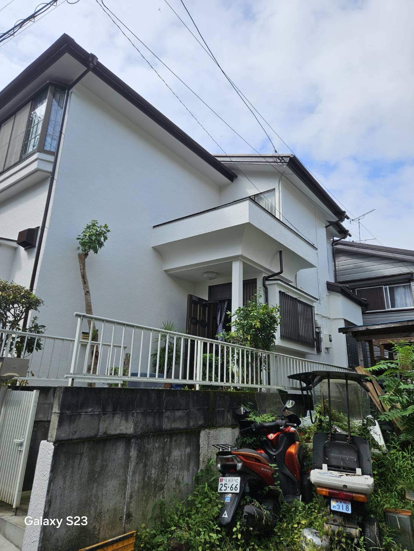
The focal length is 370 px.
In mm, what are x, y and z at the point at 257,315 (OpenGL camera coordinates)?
(931, -736, -6690)

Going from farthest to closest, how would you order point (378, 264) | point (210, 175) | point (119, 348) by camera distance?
point (378, 264) → point (210, 175) → point (119, 348)

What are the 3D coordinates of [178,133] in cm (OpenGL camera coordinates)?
(-80, 394, -1013)

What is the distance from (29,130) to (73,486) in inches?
317

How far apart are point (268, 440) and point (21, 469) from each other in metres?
2.70

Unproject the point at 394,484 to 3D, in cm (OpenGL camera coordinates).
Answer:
(222, -249, -434)

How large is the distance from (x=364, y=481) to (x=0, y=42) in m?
7.95

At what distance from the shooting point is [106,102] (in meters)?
8.99

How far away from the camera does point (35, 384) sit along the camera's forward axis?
250 inches

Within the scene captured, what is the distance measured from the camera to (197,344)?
16.7 ft

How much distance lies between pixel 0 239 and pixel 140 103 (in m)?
4.69

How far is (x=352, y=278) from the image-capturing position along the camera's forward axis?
1515 cm

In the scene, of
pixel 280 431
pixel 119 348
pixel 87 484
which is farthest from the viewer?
pixel 119 348

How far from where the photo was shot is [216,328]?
9.90 meters

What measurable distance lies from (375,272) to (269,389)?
10.3 m

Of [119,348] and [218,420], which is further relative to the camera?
[119,348]

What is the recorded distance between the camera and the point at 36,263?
7.00 m

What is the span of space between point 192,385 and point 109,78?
704cm

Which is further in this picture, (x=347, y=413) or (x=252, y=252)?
(x=252, y=252)

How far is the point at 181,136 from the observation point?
10.2 meters

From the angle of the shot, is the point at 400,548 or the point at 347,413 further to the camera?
the point at 347,413

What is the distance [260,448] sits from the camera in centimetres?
457

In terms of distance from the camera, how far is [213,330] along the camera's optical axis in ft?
32.4
